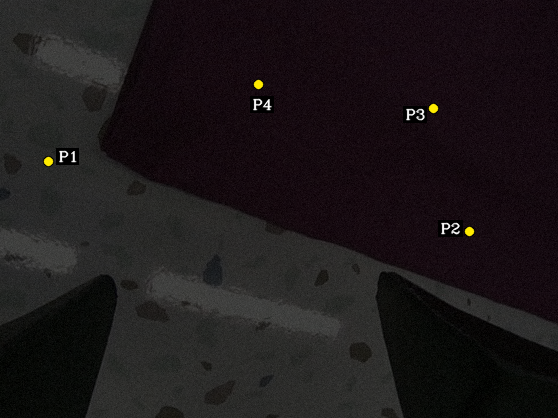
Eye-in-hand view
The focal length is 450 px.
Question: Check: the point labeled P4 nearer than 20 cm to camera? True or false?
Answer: False

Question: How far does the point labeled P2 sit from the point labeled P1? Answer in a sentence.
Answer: From the point labeled P1 to the point labeled P2 it is 28 cm.

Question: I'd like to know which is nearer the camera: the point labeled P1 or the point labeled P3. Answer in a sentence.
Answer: When the point labeled P1 and the point labeled P3 are compared by distance to the camera, the closer is the point labeled P1.

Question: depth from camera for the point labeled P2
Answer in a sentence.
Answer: The point labeled P2 sits 33 cm from the camera.

